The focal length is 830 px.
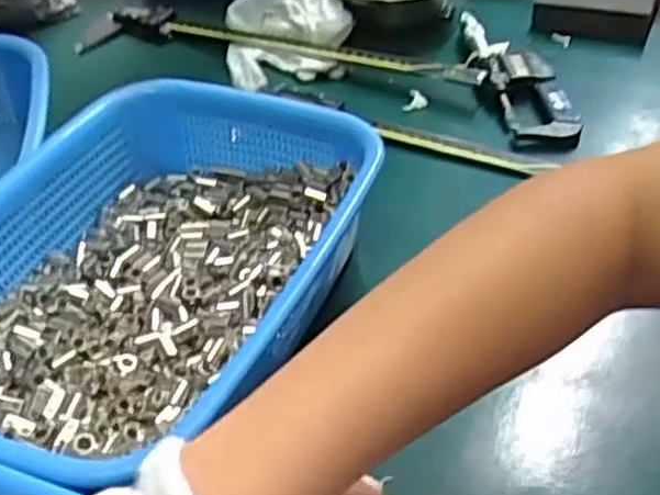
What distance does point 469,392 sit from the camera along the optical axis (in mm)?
297

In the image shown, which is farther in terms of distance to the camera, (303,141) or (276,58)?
(276,58)

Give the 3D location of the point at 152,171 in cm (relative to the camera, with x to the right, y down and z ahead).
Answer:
(-12.7, -5.4, 59.6)

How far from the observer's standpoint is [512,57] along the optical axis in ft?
2.24

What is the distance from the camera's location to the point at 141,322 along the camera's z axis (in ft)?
1.61

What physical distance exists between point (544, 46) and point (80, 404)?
1.673 feet

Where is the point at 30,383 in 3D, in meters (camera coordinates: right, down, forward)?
(-0.155, 0.071, 0.430)

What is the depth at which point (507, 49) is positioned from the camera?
0.69m

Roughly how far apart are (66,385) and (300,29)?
16.95 inches

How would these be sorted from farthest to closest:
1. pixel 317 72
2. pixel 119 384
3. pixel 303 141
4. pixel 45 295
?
pixel 317 72, pixel 303 141, pixel 45 295, pixel 119 384

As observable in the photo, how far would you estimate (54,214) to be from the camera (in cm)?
53.9

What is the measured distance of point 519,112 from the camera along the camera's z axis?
647 millimetres

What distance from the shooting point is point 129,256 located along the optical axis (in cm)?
52.9

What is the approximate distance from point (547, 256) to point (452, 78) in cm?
39.6

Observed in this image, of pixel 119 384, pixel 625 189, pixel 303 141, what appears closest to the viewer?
pixel 625 189

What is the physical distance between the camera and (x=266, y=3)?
0.77m

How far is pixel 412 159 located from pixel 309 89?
12.8cm

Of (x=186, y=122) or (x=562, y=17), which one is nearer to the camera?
(x=186, y=122)

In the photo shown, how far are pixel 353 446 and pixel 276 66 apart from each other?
533 mm

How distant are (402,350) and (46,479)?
16.7cm

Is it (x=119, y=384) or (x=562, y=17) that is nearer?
(x=119, y=384)

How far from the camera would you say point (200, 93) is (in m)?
0.57

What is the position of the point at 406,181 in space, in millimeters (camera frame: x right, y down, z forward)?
(57, -49, 616)
